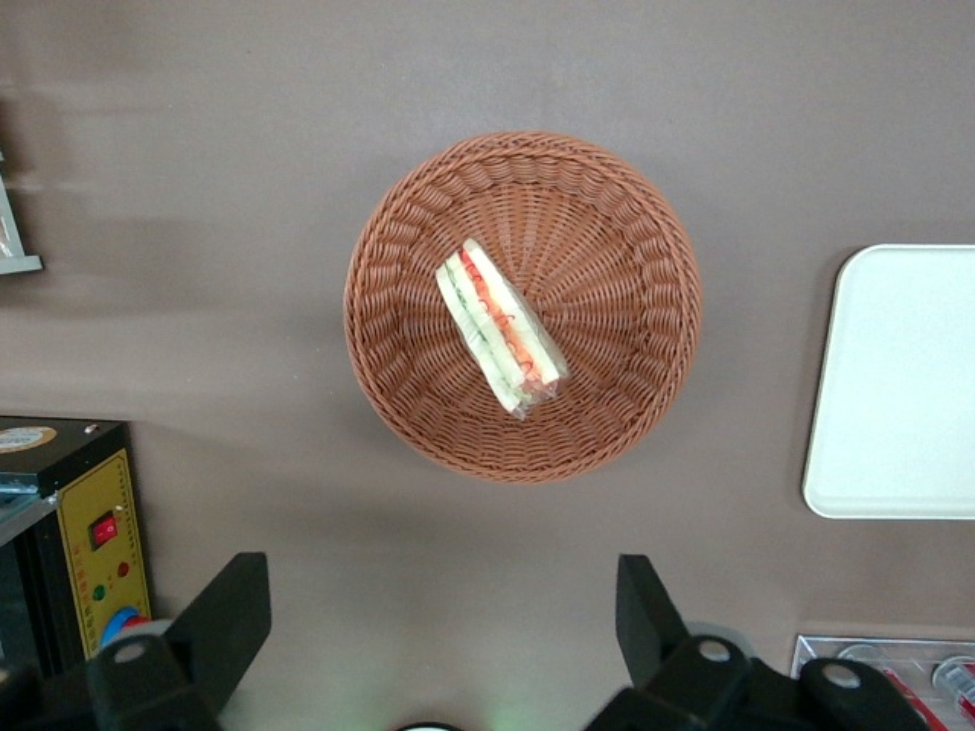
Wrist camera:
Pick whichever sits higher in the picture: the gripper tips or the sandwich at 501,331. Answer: The sandwich at 501,331 is higher in the picture.
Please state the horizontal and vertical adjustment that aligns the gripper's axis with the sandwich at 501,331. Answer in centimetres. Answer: To center the sandwich at 501,331 on the tool axis, the gripper moves 2.2 centimetres to the right and 3.6 centimetres up.
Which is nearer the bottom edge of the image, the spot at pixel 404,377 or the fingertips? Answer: The fingertips are nearer the bottom of the image than the spot at pixel 404,377.
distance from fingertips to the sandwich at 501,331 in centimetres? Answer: 30.0 centimetres, roughly.
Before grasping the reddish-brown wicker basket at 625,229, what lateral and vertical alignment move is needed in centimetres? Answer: 12.8 centimetres to the right and 11.7 centimetres up in the end effector's frame.
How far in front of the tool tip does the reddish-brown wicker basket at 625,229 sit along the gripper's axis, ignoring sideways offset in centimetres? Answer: 36.1 centimetres along the approach axis.
